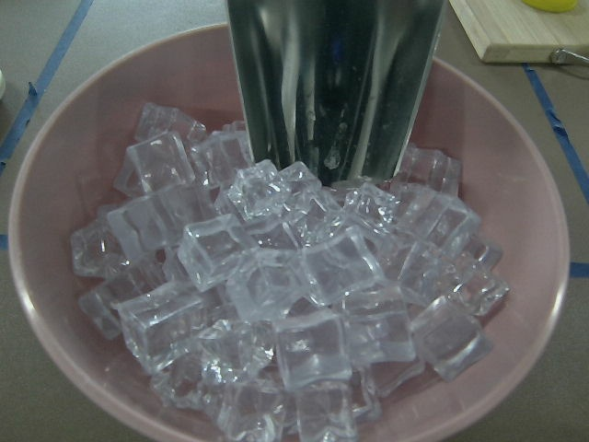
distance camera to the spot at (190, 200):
188 mm
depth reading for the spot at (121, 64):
192 mm
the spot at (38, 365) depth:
208 mm
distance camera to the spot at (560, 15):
400 mm
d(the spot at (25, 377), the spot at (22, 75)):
239 mm
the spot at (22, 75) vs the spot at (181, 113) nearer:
the spot at (181, 113)
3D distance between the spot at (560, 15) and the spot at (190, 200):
409 mm
